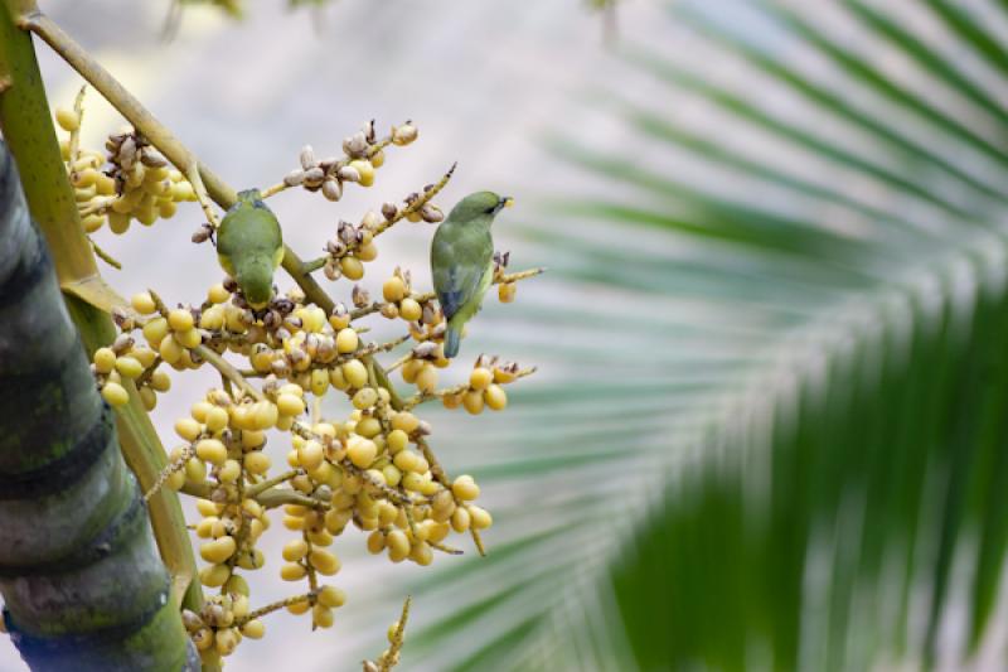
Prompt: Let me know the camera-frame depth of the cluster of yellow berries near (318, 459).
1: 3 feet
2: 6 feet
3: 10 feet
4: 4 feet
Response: 4

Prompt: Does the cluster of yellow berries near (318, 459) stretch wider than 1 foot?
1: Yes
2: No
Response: 2

